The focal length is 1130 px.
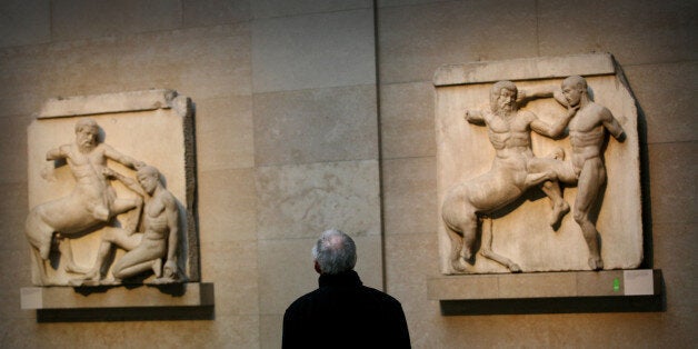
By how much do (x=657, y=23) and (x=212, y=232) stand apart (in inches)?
159

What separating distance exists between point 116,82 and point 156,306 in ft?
6.71

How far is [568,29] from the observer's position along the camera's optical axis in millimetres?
8969

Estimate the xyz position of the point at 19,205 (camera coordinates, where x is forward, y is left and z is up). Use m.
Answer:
(10.22, 2.98, -0.28)

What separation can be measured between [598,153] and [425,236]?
159cm

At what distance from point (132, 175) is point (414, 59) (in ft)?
8.45

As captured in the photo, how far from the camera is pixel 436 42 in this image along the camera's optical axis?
926 centimetres

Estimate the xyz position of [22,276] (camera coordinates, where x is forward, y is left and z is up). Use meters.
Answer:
(10.16, 2.94, -0.92)

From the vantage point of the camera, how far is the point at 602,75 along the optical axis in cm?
862

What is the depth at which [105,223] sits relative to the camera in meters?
9.60

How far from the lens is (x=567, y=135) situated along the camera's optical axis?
8.58 m

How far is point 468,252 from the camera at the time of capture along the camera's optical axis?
8.68 meters

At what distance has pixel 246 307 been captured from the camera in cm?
953

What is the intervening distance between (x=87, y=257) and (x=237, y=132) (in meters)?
1.68

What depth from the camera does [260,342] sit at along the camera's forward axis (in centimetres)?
947

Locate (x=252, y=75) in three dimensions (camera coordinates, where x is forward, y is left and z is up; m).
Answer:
(9.65, 0.82, 0.85)

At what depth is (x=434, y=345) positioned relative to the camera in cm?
904

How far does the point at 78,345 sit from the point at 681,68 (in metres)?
5.60
